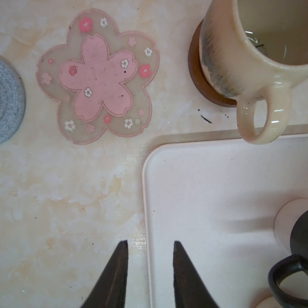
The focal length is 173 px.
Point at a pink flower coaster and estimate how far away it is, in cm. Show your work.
Pixel: (97, 79)
Endpoints: (37, 69), (146, 85)
Apparent size = √((146 - 37)² + (85 - 69)²) = 110 px
Real size ≈ 14.0 cm
Depth = focal length × real size / apparent size = 173 × 14.0 / 110 = 22.0 cm
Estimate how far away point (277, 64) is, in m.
0.12
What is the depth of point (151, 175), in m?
0.22
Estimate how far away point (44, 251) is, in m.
0.23
